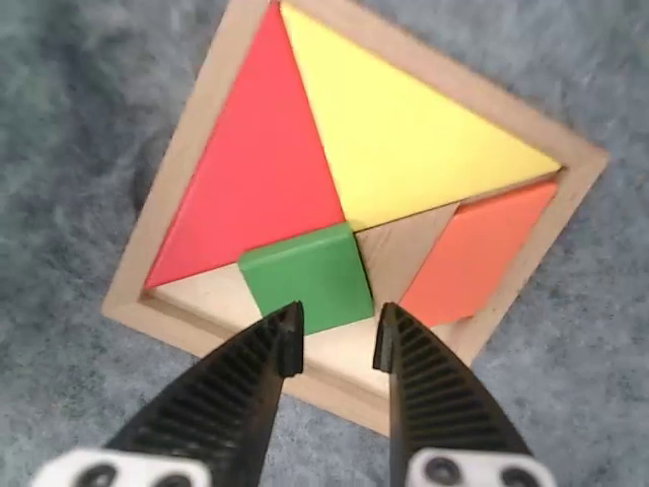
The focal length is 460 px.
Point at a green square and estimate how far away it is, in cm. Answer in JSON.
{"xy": [304, 280], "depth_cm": 14.8}
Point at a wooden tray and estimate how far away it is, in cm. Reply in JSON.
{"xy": [174, 171], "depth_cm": 14.2}
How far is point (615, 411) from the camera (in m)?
0.179
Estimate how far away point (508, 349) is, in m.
0.171
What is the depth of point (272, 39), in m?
0.133
